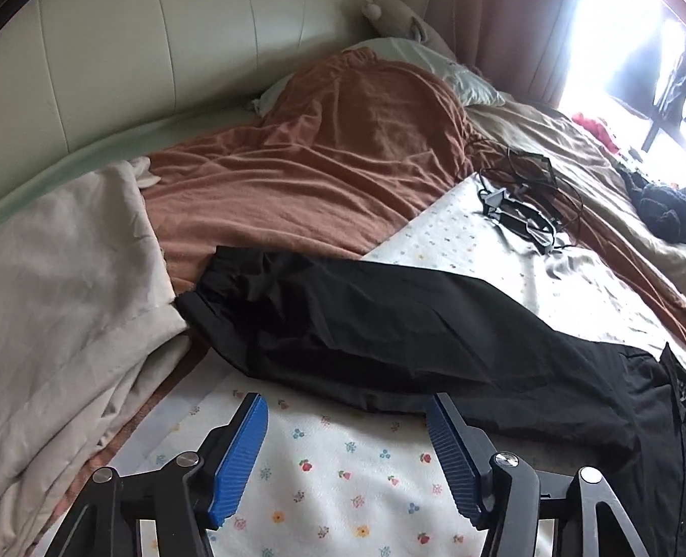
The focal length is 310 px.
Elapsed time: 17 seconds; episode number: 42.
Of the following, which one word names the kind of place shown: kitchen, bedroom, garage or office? Bedroom
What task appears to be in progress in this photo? The robot appears to be handling or arranging a black garment on a bed.
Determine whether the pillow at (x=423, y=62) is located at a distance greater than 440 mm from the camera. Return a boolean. true
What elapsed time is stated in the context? 17 seconds
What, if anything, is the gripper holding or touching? Nothing visible between the jaws
